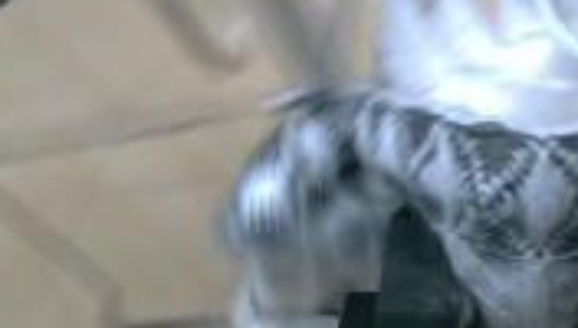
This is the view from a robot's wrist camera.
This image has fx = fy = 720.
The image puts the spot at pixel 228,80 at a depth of 30.4 cm.
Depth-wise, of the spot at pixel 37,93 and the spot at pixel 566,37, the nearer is the spot at pixel 566,37.
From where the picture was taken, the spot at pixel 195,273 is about 23.3 cm away.
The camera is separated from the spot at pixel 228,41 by 32.6 cm.
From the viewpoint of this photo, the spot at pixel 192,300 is 22.5 cm away.
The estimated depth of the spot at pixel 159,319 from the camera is 22.6 cm.
